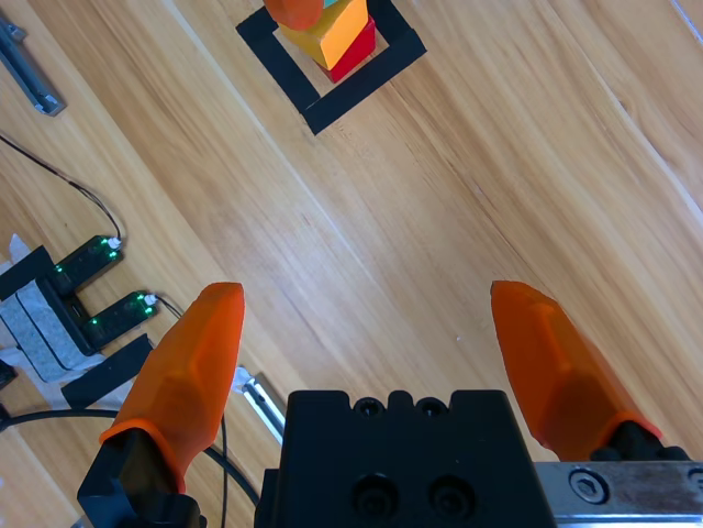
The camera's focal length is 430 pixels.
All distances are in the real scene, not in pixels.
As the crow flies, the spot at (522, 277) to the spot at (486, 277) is 2.7 cm.
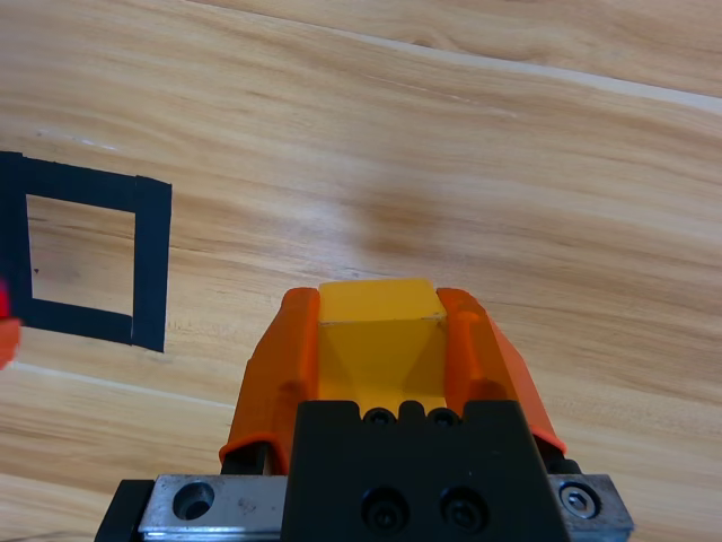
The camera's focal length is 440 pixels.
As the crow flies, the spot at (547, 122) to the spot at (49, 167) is 26.1 cm.
